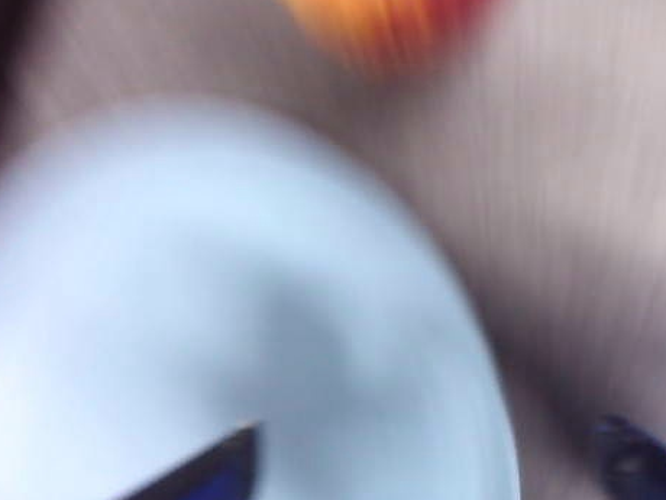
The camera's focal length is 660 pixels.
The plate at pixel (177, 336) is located 11.3 cm from the end effector's fingertips.
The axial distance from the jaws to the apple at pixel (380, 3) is 6.1 cm.
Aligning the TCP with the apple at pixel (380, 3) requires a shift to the left.
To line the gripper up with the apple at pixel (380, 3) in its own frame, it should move 1.3 cm left and 8.5 cm up.
